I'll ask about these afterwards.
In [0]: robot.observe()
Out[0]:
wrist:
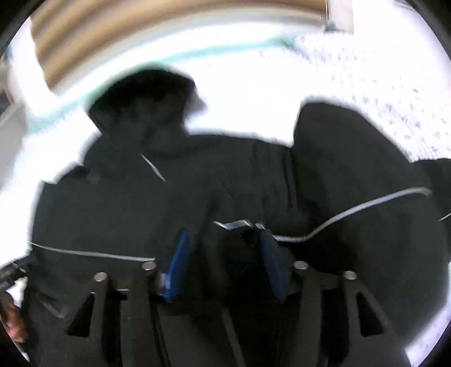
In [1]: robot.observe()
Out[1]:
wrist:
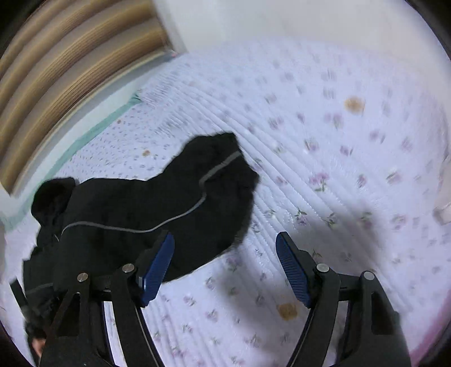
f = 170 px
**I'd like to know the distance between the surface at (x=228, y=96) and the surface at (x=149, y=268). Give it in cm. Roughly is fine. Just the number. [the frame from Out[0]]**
33

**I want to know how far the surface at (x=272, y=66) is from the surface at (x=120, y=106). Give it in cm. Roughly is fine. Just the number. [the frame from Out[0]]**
40

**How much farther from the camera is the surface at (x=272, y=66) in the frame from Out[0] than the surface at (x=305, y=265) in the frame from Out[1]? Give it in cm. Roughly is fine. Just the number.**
30

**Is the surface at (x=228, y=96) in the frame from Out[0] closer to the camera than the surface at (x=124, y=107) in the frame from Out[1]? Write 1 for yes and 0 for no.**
1

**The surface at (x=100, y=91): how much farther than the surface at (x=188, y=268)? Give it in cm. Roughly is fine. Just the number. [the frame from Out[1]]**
40

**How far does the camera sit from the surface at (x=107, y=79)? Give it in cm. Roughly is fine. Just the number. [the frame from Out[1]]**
54

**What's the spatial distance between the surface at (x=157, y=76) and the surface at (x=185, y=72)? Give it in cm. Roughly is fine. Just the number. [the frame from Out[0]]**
23

